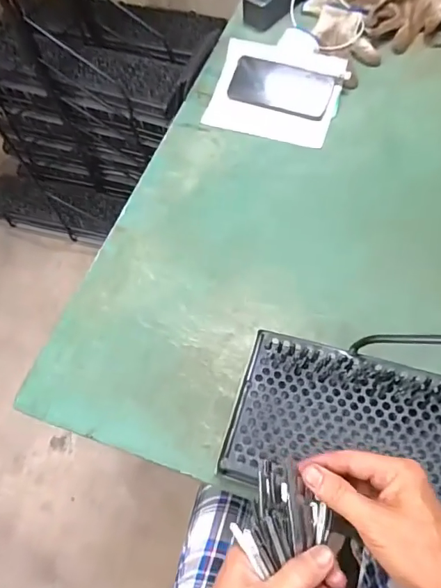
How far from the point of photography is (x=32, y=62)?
1044mm

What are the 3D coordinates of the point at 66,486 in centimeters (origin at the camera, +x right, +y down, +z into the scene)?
(-36.2, 45.3, 103.0)

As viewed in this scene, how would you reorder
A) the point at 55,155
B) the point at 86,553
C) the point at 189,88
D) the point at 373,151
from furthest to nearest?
the point at 55,155
the point at 86,553
the point at 189,88
the point at 373,151

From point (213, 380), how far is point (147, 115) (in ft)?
2.662

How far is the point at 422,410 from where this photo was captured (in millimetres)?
410

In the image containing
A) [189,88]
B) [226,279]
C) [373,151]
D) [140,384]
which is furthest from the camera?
[189,88]

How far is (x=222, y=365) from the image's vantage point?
1.682 ft

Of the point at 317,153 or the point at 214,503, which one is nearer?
the point at 214,503

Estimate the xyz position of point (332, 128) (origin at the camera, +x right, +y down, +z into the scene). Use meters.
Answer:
(0.178, -0.263, 0.696)

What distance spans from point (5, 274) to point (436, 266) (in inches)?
43.54

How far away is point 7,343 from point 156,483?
542 mm

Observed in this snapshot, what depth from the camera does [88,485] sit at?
1.025 metres

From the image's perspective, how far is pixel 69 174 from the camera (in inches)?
53.57

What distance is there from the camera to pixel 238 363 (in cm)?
51.2

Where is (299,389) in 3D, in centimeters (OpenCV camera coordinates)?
(7.7, 9.4, 42.9)

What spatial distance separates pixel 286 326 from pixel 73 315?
26.4 cm

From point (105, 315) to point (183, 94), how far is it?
16.63 inches

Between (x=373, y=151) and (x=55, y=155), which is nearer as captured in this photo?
(x=373, y=151)

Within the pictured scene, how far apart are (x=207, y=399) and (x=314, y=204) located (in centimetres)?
32.2

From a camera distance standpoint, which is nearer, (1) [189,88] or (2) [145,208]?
(2) [145,208]

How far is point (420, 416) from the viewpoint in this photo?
16.09 inches

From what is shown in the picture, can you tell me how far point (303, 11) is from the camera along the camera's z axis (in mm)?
837

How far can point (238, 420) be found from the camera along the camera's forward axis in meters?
0.413
